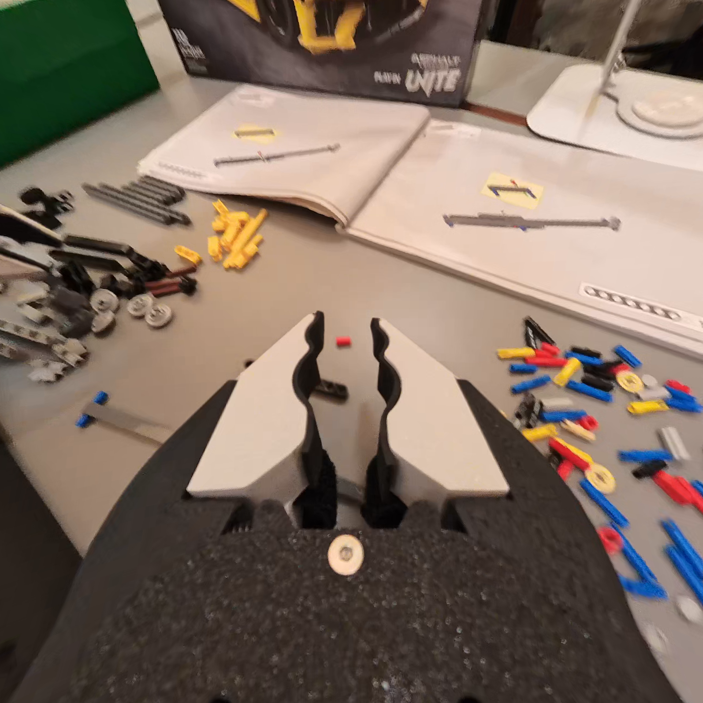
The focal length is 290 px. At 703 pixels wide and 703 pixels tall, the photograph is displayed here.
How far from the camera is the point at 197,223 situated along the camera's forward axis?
27.5 cm

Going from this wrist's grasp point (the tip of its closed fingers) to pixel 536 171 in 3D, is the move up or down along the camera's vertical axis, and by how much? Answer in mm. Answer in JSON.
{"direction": "up", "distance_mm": 149}

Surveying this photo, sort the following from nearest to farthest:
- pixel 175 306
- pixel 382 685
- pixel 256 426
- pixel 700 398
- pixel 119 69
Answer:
pixel 382 685
pixel 256 426
pixel 700 398
pixel 175 306
pixel 119 69

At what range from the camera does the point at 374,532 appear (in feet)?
0.17

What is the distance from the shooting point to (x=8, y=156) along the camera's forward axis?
337 millimetres

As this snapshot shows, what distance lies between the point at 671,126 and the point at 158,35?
2.427ft

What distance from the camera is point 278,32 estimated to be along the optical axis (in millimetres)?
338

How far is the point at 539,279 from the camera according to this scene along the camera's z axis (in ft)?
0.70

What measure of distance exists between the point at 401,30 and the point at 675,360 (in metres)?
0.38

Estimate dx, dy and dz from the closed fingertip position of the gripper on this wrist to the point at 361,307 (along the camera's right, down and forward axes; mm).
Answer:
(8, -18, 67)

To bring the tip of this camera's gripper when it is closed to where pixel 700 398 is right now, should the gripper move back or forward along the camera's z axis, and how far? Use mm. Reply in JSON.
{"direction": "forward", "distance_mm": 19}

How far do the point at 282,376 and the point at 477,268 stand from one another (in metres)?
0.19

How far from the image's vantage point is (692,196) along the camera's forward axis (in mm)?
242

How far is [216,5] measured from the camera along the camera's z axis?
338mm

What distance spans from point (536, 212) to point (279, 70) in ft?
1.19

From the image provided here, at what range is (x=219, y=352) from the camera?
20.9cm

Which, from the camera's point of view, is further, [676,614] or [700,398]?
[700,398]

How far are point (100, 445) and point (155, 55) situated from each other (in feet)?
2.01

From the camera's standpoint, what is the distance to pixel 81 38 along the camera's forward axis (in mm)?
327

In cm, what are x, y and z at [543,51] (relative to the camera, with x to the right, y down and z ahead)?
(118.2, -184.6, 181.2)

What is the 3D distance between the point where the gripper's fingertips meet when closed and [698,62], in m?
2.37

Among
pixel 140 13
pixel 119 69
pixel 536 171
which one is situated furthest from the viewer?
pixel 140 13

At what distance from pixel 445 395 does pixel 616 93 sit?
44.7cm

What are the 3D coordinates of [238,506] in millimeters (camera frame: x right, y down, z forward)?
(-23, 32, 61)

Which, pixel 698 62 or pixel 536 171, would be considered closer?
pixel 536 171

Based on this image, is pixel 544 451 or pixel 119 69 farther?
pixel 119 69

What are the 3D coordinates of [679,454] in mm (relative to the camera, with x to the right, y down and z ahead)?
(171, 53, 153)
